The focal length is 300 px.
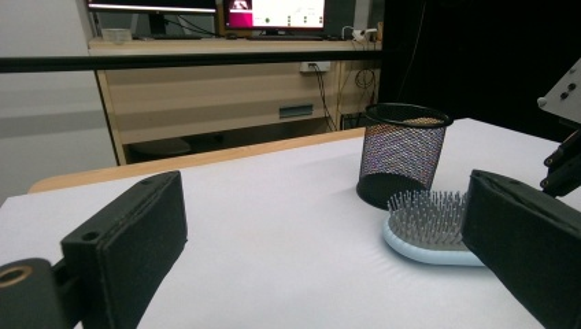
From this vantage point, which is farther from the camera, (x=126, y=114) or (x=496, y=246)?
(x=126, y=114)

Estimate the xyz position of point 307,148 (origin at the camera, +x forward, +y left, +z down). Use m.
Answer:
(0.486, -0.027, -0.026)

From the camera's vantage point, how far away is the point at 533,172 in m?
0.414

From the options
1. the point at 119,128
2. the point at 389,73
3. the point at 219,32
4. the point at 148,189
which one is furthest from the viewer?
the point at 219,32

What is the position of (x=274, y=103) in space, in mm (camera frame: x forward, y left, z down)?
(1597, 89, -327)

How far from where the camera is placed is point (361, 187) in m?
0.342

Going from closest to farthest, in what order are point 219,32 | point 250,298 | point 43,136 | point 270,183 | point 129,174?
point 250,298 → point 270,183 → point 129,174 → point 43,136 → point 219,32

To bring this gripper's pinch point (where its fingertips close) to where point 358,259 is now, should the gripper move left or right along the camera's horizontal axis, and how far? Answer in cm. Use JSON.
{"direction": "right", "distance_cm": 4.7}

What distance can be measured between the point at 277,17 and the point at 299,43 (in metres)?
0.282

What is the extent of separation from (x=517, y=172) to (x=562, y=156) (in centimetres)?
17.0

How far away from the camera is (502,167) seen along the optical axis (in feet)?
1.396

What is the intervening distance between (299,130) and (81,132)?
1326 mm

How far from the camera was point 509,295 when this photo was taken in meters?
0.217

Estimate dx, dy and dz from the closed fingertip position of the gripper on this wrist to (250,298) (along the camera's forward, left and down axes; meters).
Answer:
(0.099, 0.039, 0.088)

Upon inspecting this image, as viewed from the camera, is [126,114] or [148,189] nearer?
[148,189]

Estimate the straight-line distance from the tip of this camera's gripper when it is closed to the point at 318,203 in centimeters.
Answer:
22.2

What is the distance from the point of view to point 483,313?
0.665 ft

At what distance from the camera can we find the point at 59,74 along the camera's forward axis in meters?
1.099

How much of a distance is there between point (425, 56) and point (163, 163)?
1.414 m

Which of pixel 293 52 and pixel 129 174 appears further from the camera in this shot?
pixel 293 52

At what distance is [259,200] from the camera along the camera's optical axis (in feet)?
1.102

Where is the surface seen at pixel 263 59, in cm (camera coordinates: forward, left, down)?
(112.6, 10.4, -39.7)

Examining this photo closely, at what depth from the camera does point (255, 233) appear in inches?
11.05

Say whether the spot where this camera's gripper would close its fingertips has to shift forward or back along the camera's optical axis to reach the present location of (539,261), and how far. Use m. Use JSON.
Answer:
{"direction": "back", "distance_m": 0.045}

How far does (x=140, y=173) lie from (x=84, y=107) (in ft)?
3.231

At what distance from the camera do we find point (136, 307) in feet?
0.219

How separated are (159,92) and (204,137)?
0.847 meters
